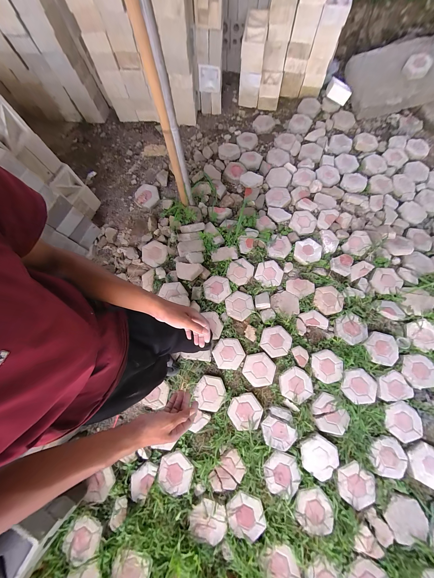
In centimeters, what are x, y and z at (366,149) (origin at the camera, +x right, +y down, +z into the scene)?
(147.7, -138.1, 192.9)

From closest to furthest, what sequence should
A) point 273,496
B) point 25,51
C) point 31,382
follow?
1. point 31,382
2. point 273,496
3. point 25,51

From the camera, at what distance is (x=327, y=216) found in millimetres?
1617

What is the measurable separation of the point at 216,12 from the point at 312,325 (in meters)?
2.218

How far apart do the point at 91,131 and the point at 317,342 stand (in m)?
2.812

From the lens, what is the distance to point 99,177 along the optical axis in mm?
1777

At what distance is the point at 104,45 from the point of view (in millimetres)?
1449

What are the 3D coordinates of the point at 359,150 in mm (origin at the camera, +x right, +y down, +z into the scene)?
(1414, -1370, 1928)

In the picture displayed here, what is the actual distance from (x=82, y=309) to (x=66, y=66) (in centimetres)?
233.0

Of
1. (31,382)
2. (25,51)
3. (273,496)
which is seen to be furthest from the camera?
(25,51)

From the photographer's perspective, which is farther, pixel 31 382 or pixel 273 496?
pixel 273 496

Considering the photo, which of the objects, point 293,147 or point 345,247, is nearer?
point 345,247

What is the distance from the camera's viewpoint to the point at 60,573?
3.342 ft

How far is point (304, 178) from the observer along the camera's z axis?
181.7 centimetres

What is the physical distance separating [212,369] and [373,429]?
1.027m

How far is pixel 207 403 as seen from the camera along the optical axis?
1.232m

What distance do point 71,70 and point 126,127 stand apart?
47.9cm

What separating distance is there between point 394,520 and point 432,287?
1384 millimetres

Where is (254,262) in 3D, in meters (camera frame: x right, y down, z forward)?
(0.294, -0.211, 1.545)

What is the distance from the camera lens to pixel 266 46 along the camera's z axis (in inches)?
67.20

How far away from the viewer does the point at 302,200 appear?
5.491 ft

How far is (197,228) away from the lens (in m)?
1.549

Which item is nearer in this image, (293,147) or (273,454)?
(273,454)
